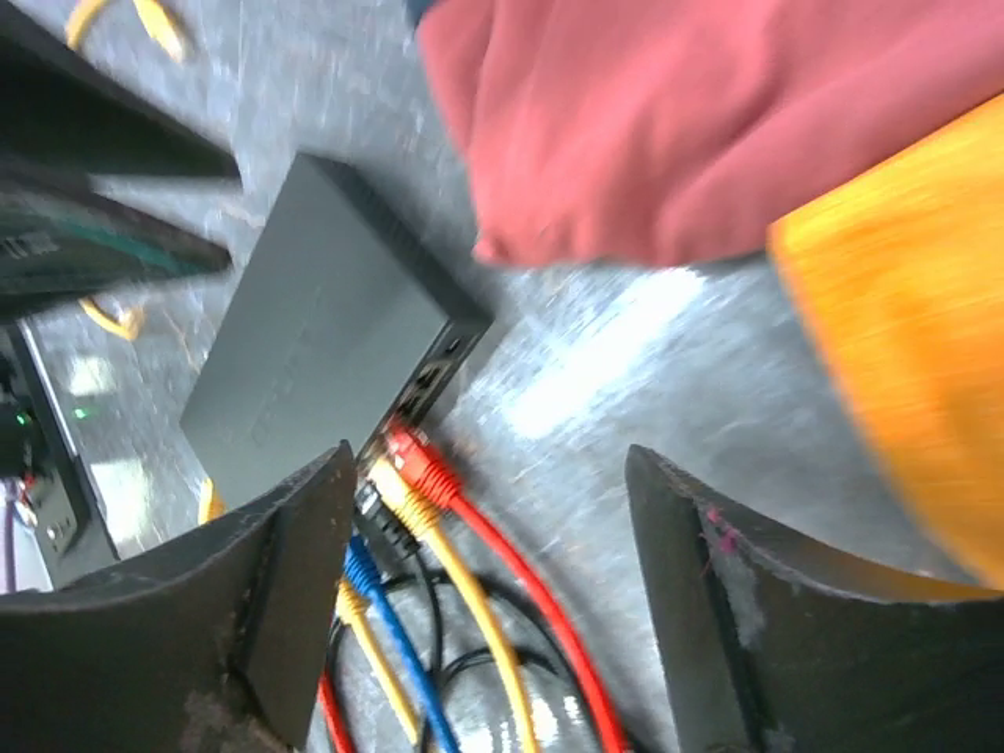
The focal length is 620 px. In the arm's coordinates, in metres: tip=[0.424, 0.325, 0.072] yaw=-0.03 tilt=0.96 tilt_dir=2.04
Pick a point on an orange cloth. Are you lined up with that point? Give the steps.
Orange cloth: pixel (890, 262)
Where the gripper would land, going straight down: (595, 432)
Error right in the image ~ 0.081 m
Error up in the image ~ 0.044 m
Image right, in the arm's axes = (cos(yaw), sin(yaw)) = (cos(-0.03), sin(-0.03)) = (1.000, -0.030)
Image up, in the arm's axes = (-sin(yaw), cos(yaw)) = (0.030, 1.000)
Move = error right * image right + error up * image up = 0.081 * (1.000, -0.030) + 0.044 * (0.030, 1.000) = (0.082, 0.042) m
New position = tip + move = (0.424, 0.325) + (0.082, 0.042) = (0.506, 0.367) m
Length of the move = sqrt(0.082**2 + 0.042**2) = 0.092 m
Lined up (within 0.02 m)? 0.092 >= 0.02, so no
